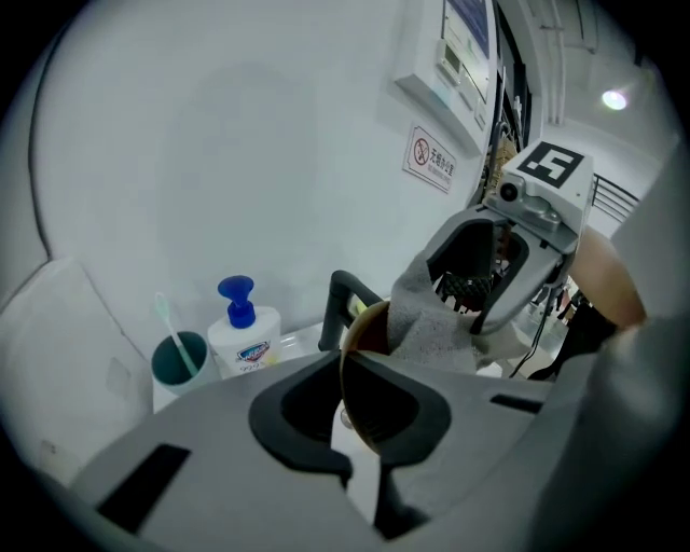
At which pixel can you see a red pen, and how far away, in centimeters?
No red pen in view
Does this frame include the blue-capped soap bottle? True or false?
True
At what distance from the camera does the surface at (216, 341) appear?
15.0 cm
What is the distance between the surface at (352, 249) and the surface at (319, 170), measured point to point?
17.2 cm
